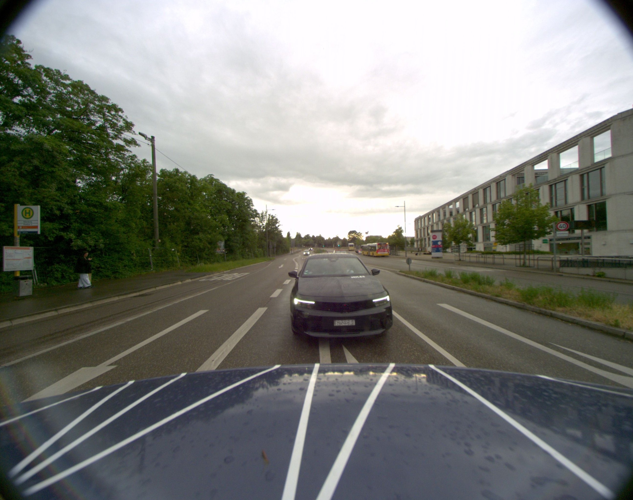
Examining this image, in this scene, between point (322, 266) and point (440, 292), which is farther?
point (440, 292)

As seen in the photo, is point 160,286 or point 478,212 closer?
point 160,286

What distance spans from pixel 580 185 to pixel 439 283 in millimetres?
34106

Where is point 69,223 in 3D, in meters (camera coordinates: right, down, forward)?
(-13.48, -1.58, 12.07)

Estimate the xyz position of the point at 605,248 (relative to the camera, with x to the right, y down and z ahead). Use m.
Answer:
(32.22, -0.48, 24.93)

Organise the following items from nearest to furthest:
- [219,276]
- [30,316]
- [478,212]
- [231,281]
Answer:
[30,316]
[231,281]
[219,276]
[478,212]

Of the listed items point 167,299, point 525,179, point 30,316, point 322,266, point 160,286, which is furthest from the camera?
point 525,179

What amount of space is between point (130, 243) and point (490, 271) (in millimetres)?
25529

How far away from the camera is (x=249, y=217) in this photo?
3873 centimetres

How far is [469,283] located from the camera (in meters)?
9.79

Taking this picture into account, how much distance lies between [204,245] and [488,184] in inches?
2111

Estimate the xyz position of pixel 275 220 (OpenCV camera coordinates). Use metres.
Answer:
(-11.03, -8.31, 58.52)

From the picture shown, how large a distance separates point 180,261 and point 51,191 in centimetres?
1248

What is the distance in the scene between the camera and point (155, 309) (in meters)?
7.13

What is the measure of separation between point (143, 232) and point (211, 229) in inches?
321

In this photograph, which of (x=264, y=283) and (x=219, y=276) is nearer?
(x=264, y=283)

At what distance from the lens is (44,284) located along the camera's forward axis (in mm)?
10827

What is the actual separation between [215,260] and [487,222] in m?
51.8

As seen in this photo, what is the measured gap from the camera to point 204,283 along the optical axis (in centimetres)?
1330

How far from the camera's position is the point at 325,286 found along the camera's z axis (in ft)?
14.3

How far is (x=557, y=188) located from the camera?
3092 centimetres

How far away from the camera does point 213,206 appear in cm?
3165

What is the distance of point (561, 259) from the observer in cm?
2197
